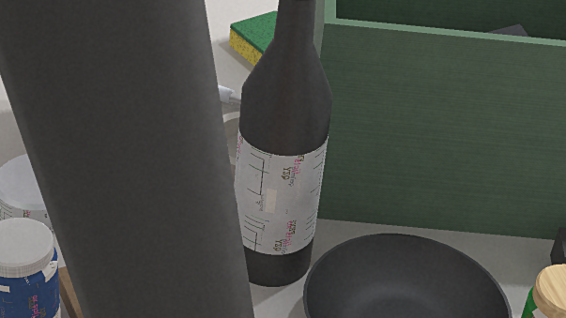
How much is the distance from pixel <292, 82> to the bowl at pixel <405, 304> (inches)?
Approx. 9.6 inches
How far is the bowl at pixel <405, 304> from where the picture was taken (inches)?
Approx. 37.7 inches
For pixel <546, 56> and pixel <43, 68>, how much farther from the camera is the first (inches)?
Approx. 21.9 inches
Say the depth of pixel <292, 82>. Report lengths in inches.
Approx. 33.3 inches
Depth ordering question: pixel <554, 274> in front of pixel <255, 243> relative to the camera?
Yes
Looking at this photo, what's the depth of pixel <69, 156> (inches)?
Approx. 15.6 inches
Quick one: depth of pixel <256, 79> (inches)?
Approx. 33.8 inches
